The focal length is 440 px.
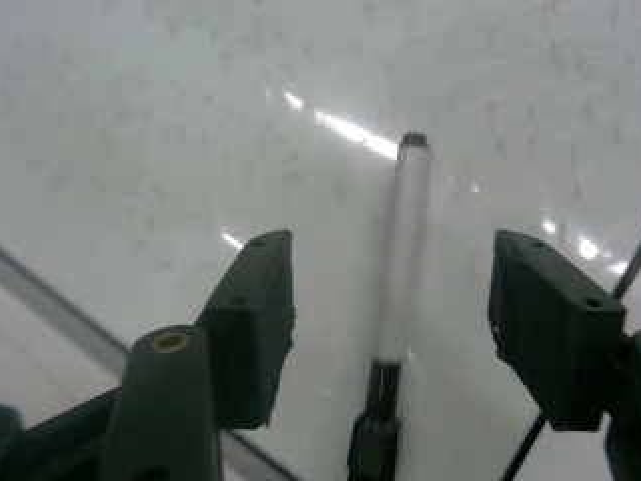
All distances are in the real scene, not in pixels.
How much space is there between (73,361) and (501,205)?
20.6 cm

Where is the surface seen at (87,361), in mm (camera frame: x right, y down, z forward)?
(-111, 58, 217)

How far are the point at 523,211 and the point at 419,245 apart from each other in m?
0.036

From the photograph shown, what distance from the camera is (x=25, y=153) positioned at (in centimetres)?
21.5

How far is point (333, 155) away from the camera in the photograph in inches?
6.35

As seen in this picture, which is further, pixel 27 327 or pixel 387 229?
pixel 27 327

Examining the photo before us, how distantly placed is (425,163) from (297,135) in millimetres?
50

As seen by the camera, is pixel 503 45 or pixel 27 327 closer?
pixel 503 45

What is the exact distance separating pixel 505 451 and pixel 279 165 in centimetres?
12.8

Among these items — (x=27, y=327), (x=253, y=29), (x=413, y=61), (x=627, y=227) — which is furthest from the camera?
(x=27, y=327)

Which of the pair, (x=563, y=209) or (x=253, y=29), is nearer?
(x=563, y=209)

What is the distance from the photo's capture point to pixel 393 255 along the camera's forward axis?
0.152 meters

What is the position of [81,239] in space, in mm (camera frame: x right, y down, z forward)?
(-106, -1, 201)

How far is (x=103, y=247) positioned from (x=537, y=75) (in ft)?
0.607

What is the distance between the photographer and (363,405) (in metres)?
0.154

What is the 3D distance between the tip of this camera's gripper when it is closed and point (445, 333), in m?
0.049

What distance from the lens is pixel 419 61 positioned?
0.498 feet

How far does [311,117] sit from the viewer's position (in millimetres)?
165

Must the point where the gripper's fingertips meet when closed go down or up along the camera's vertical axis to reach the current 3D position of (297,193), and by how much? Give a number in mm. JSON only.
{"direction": "up", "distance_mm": 24}

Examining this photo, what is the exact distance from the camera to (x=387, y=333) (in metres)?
0.151

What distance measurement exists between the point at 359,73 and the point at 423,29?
0.027 metres

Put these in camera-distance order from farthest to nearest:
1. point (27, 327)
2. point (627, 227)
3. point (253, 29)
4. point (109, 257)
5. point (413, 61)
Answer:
1. point (27, 327)
2. point (109, 257)
3. point (253, 29)
4. point (413, 61)
5. point (627, 227)

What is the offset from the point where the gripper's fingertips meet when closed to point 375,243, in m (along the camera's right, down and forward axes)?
(0.002, -0.005, 0.043)

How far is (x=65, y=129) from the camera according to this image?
207 millimetres

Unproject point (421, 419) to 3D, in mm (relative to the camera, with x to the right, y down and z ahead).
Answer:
(35, 61, 147)

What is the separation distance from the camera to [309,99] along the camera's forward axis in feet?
0.543

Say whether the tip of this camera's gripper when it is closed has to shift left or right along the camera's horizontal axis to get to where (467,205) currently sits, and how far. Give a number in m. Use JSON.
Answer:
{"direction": "right", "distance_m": 0.032}
